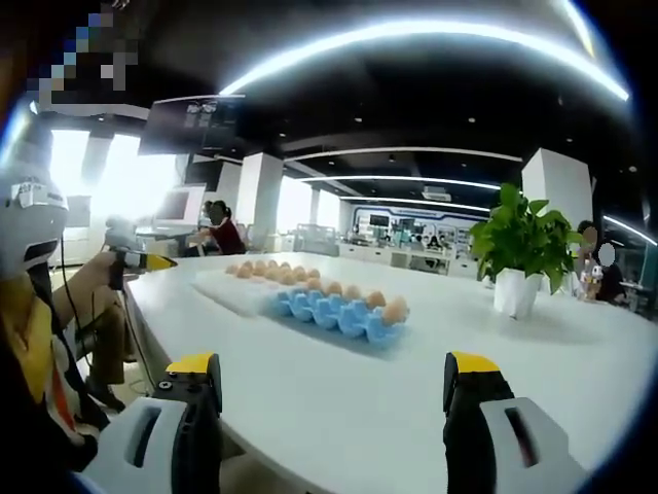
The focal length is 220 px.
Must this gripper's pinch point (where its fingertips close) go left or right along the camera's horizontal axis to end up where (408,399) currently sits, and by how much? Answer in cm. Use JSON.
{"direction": "right", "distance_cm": 6.9}

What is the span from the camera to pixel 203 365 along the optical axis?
81mm

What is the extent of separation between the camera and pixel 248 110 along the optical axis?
2587mm

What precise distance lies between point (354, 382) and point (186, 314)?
30.6 cm

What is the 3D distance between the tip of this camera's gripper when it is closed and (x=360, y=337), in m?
0.227

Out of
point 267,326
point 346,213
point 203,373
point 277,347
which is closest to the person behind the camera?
point 203,373

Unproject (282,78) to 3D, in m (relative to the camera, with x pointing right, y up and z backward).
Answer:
(-0.624, 2.113, -1.925)

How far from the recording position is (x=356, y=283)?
2.389 ft

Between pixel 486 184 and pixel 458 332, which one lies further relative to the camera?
pixel 486 184

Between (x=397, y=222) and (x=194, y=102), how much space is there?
5.286 m

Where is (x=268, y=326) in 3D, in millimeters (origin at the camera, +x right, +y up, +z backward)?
(-109, -122, -338)

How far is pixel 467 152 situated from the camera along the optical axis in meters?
2.937

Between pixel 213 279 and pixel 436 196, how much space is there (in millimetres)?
5873

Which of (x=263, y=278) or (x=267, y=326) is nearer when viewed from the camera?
(x=267, y=326)

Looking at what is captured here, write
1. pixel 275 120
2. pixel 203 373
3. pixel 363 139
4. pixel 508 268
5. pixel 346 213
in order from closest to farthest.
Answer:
1. pixel 203 373
2. pixel 508 268
3. pixel 275 120
4. pixel 363 139
5. pixel 346 213

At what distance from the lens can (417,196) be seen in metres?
5.422

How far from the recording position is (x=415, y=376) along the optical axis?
229mm

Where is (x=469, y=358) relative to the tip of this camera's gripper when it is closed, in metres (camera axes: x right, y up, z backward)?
(0.058, 0.002, 0.042)

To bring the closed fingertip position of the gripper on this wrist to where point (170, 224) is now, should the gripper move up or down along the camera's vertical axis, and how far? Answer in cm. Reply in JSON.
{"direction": "up", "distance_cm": 20.6}

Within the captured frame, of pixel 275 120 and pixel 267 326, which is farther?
pixel 275 120

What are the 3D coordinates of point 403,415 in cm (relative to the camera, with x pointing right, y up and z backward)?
(6.8, -15.7, -16.1)

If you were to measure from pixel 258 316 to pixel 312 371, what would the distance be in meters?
0.181

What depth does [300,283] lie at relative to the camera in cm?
51.3

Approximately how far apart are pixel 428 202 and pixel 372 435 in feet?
19.920

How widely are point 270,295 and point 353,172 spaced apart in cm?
522.9

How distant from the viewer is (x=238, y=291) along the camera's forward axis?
15.94 inches

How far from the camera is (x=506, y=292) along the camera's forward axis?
45.7 centimetres
